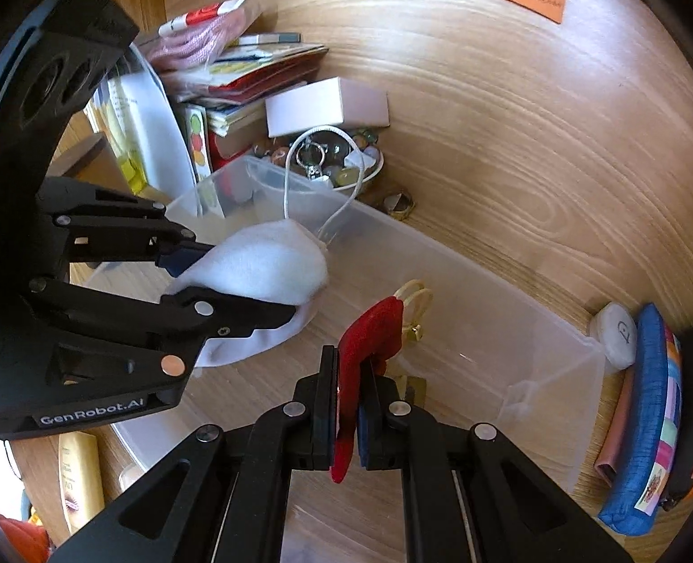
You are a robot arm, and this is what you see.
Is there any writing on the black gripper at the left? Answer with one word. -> Yes
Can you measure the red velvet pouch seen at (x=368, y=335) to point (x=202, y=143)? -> ~19.6 cm
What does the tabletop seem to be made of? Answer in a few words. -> Wood or wood-look laminate
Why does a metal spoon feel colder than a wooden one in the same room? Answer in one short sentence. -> Metal conducts heat away from your hand faster than wood does.
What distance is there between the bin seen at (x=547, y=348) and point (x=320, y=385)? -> ~12.3 cm
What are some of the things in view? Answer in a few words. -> Gripper, pouches, plastic bin, beads, white box
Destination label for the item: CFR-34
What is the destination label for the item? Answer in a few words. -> CFR-34
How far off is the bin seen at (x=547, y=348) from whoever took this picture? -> ~11.9 cm
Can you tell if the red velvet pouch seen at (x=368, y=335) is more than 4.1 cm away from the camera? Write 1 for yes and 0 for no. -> 1
